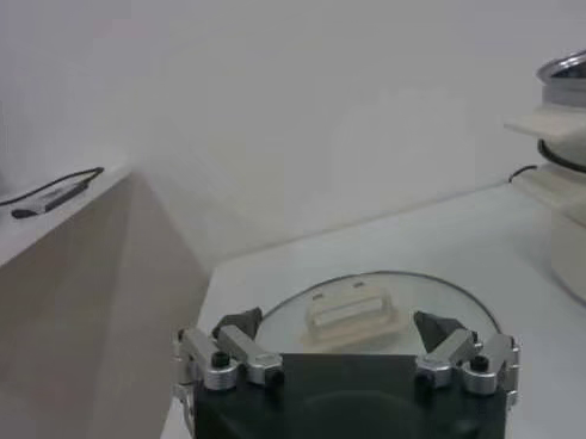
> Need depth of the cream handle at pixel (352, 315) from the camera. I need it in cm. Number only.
38.9
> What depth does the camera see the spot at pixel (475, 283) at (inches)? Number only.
17.6
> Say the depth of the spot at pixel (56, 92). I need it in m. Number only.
0.615
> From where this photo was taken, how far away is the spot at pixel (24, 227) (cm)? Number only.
40.8
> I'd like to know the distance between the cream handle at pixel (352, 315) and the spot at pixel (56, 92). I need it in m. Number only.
0.552
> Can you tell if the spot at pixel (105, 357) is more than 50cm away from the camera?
yes
